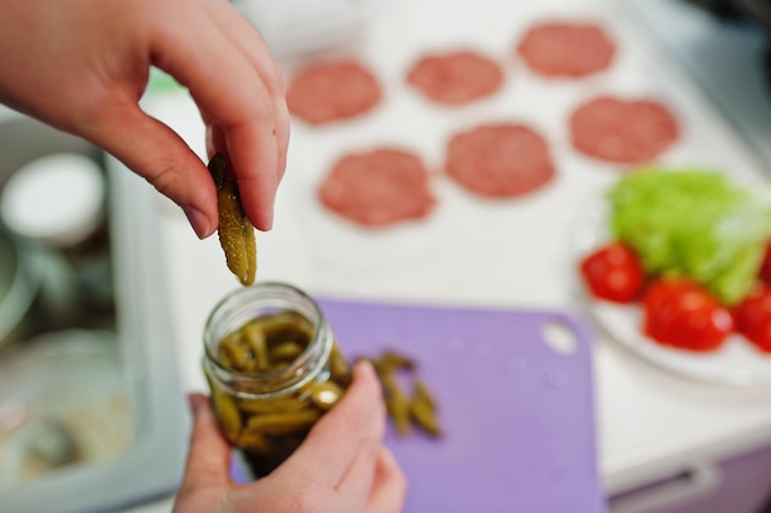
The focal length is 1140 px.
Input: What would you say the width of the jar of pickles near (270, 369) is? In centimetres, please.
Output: 7.2 cm
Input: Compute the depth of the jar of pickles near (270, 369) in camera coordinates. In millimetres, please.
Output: 565 mm
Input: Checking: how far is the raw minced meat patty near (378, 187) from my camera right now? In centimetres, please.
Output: 90.4 cm
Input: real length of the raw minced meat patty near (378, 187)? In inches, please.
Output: 3.4 in
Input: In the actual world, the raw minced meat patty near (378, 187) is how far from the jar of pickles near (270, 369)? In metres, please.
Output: 0.360 m
